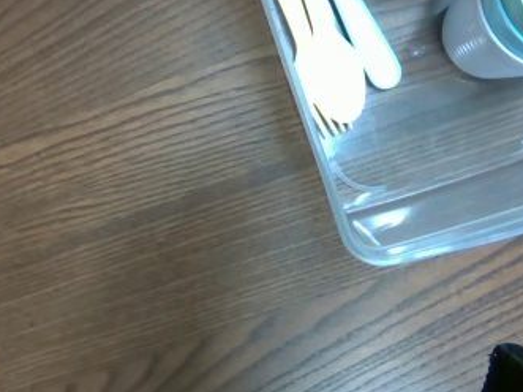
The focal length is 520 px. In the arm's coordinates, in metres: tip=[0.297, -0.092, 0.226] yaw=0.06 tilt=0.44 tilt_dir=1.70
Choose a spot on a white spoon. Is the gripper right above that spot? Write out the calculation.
White spoon: at (327, 59)
Where the gripper would land: (248, 225)
Error right in the picture ≈ 0.047 m
Error up in the picture ≈ 0.102 m
Picture right, in the arm's axes = (cos(yaw), sin(yaw)) = (cos(0.06), sin(0.06)) = (0.998, 0.060)
Picture up, in the arm's axes = (-sin(yaw), cos(yaw)) = (-0.060, 0.998)
Move = error right × picture right + error up × picture up = 0.047 × (0.998, 0.060) + 0.102 × (-0.060, 0.998) = (0.041, 0.105) m
Target = tip + move = (0.297, -0.092) + (0.041, 0.105) = (0.338, 0.013) m
Length of the move = √(0.041² + 0.105²) = 0.113 m
Lined up (within 0.02 m)? 0.113 ≥ 0.02, so no
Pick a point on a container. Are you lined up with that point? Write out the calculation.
Container: at (476, 160)
Where the gripper would land: (248, 225)
Error right in the picture ≈ 0.144 m
Error up in the picture ≈ 0.043 m
Picture right, in the arm's axes = (cos(yaw), sin(yaw)) = (cos(0.06), sin(0.06)) = (0.998, 0.060)
Picture up, in the arm's axes = (-sin(yaw), cos(yaw)) = (-0.060, 0.998)
Move = error right × picture right + error up × picture up = 0.144 × (0.998, 0.060) + 0.043 × (-0.060, 0.998) = (0.141, 0.052) m
Target = tip + move = (0.297, -0.092) + (0.141, 0.052) = (0.438, -0.040) m
Length of the move = √(0.141² + 0.052²) = 0.150 m
Lined up (within 0.02 m)? 0.150 ≥ 0.02, so no
